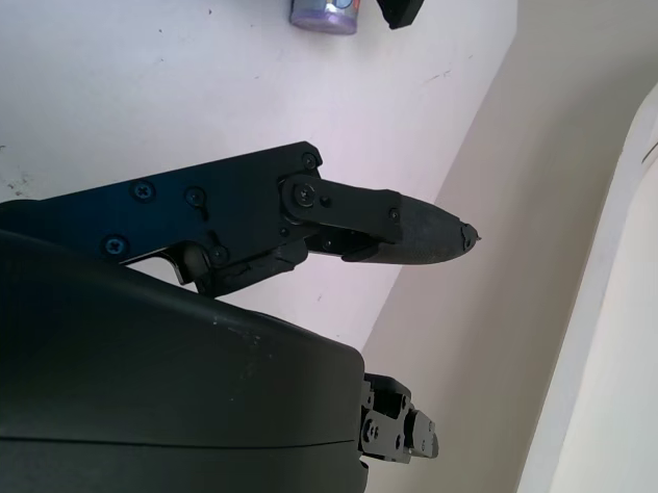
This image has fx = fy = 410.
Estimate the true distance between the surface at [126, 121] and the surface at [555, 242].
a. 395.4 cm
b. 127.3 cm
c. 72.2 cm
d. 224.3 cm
c
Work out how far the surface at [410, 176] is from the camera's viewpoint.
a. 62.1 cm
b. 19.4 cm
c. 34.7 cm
a
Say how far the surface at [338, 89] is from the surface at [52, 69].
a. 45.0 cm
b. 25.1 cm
b
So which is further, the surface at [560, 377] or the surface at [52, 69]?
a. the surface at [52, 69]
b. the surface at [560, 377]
b
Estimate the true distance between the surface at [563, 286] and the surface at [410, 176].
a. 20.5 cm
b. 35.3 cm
b
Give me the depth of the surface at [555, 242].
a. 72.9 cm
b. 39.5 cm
a
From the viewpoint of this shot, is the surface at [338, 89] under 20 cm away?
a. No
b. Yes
a
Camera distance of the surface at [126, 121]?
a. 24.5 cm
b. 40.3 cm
a
